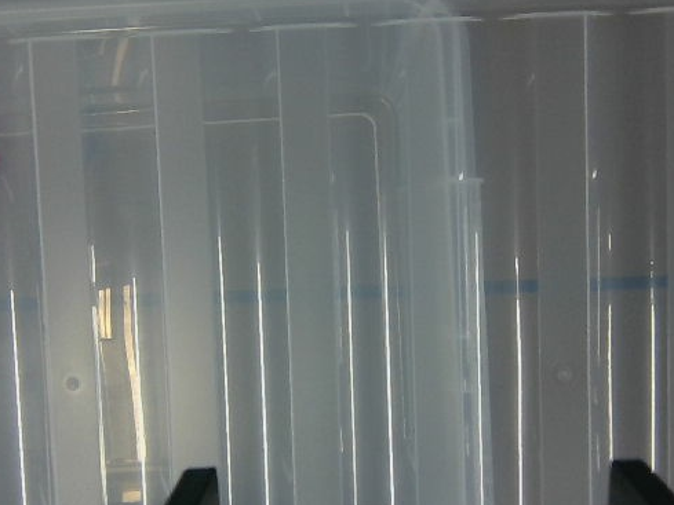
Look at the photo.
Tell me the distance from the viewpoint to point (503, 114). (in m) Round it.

0.47 m

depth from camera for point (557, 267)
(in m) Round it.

0.48 m

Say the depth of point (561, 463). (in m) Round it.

0.49 m

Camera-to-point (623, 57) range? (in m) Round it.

0.47 m

